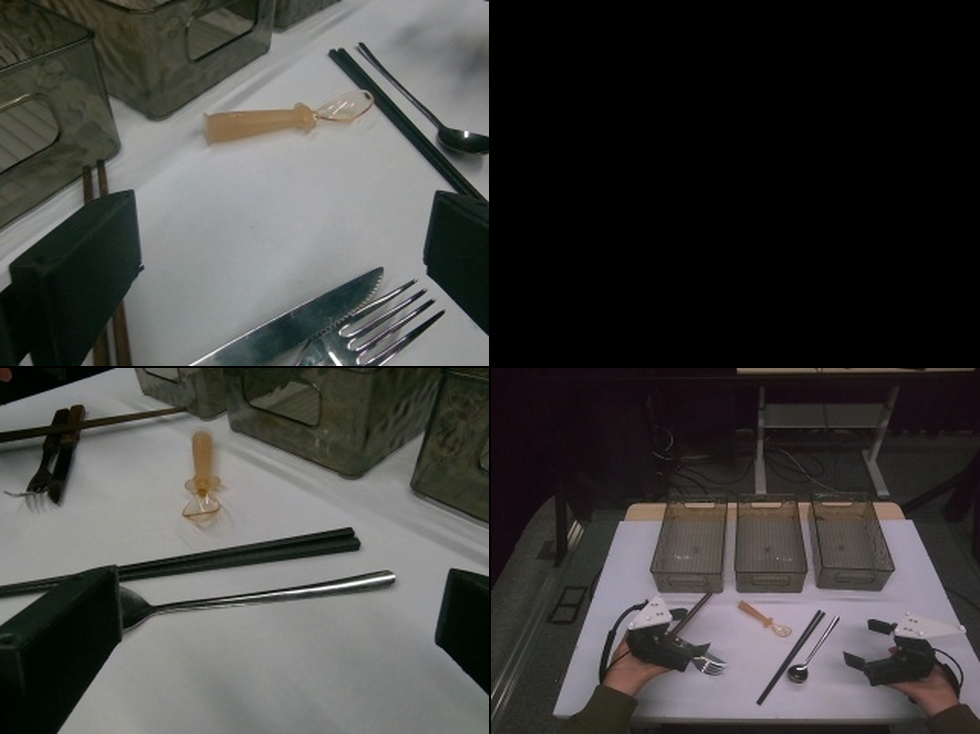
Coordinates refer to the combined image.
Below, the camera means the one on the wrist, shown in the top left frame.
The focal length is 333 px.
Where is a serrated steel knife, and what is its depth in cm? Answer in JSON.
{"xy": [296, 321], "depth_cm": 14.9}
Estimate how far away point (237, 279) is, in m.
0.16
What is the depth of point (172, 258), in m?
0.17
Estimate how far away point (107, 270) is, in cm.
7.7
